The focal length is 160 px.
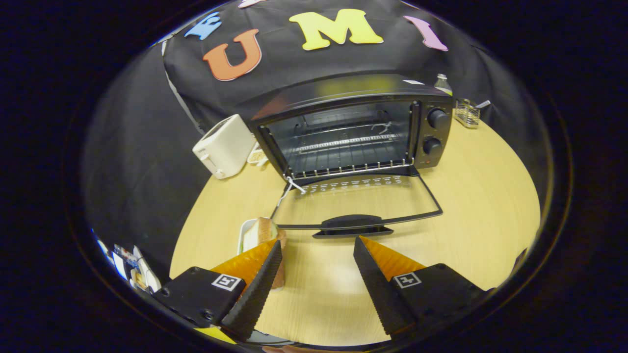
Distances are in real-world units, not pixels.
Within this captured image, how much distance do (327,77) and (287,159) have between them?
49.2 centimetres

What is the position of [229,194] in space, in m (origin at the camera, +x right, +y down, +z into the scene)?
(-0.256, 0.054, 0.403)

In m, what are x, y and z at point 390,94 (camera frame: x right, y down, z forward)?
(0.098, -0.132, 0.169)

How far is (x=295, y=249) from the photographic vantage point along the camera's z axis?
24.1 cm

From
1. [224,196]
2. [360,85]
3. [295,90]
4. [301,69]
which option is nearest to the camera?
[360,85]

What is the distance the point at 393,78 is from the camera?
24.7cm

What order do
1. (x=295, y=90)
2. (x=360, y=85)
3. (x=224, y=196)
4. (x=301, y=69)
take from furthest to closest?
(x=301, y=69) > (x=224, y=196) > (x=295, y=90) > (x=360, y=85)

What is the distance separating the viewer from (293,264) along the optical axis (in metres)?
0.22

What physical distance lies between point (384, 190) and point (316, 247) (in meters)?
0.17

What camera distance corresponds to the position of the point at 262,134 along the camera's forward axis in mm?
234

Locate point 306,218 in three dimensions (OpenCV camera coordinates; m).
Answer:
(-0.021, 0.084, 0.282)

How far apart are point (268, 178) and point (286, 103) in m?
0.24

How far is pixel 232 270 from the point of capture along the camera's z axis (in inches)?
3.01

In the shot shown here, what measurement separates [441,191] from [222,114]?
929 millimetres

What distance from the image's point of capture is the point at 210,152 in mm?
376

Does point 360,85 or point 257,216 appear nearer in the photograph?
point 360,85

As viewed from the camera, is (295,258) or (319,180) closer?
(295,258)

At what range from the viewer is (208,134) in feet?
1.39

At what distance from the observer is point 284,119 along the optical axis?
0.697ft

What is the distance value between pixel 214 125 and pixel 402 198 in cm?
91.5

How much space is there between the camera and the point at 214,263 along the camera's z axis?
233 millimetres

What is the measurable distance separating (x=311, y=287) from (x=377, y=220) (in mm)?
153

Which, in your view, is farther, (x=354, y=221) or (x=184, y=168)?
(x=184, y=168)
